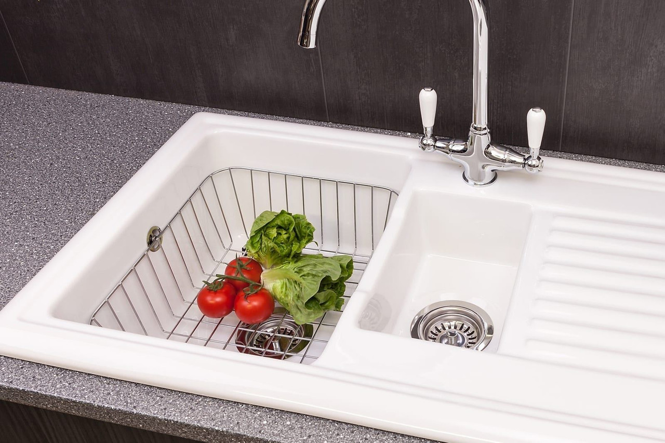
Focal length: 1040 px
The span of the sink drain strainer at (453, 324) along its longest direction is 0.4ft.
In reality, the green lettuce at (309, 284) is 0.3ft wide.
Between the stainless steel wire basket at (223, 242) and the green lettuce at (309, 284), the one more in the foreground is the green lettuce.
The red tomato at (216, 300) is at a depth of 4.6ft.
Between the stainless steel wire basket at (223, 242) and the green lettuce at (309, 284), the distance is 0.9ft.
Edge to edge, the stainless steel wire basket at (223, 242) spans 1.0ft.
The actual distance between the red tomato at (216, 300) and the white lever tap handle at (535, 130) is close to 1.6ft.
